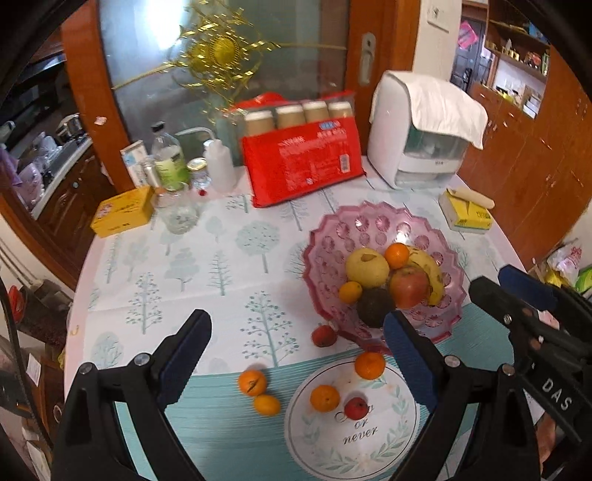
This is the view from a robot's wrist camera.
1. Would you advise leaving a smaller empty area for the red package than for the pale yellow fruit at 366,268 on a desk?
No
2. If the robot must push one through a tight opening, which is the riskier choice, the red package or the pale yellow fruit at 366,268?
The red package
3. If I'm looking into the lens and want the red package moved next to the banana, do I move it to my right or left?
Left
4. Suppose the picture is shown in a mirror. Does the banana then appear on the right?
No
